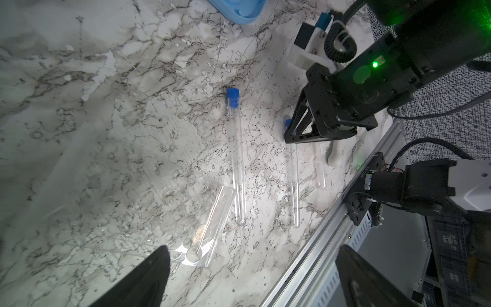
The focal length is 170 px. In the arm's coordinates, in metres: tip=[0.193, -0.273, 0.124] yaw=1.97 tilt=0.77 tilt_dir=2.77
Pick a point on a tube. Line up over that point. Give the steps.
Tube: pixel (232, 92)
Spot straight below the gripper: (191, 212)
Gap right in the picture ≈ 0.043 m
Gap up in the picture ≈ 0.132 m
Picture right, in the arm's axes = (cos(yaw), sin(yaw)) = (cos(1.97), sin(1.97)) = (-0.389, 0.921)
Picture up, in the arm's axes = (-sin(yaw), cos(yaw)) = (-0.921, -0.389)
Move = gap right × picture right + gap up × picture up = 0.043 × (-0.389, 0.921) + 0.132 × (-0.921, -0.389) = (-0.138, -0.012) m
Target = tip + move = (0.193, -0.273) + (-0.138, -0.012) = (0.055, -0.285) m
Length of the move = √((-0.138)² + (-0.012)²) = 0.139 m
Lined up before the move (within 0.02 m)? 0.139 ≥ 0.02, so no
